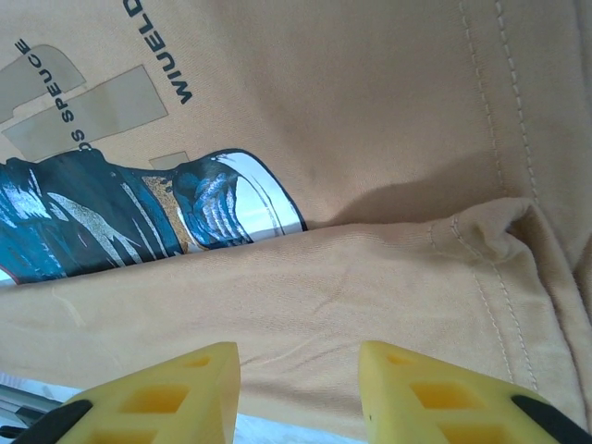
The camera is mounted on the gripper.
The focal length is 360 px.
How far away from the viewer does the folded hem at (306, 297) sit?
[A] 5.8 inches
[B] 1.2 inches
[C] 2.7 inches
A
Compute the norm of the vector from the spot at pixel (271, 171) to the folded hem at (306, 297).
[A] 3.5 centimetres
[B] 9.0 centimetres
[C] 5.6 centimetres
C
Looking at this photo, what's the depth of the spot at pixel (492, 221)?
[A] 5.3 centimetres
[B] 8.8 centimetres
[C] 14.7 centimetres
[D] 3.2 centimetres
B
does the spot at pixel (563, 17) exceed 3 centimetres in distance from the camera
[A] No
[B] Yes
B
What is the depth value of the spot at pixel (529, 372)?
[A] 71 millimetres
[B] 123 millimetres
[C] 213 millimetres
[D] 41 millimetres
B
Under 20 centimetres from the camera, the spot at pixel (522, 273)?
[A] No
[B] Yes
B
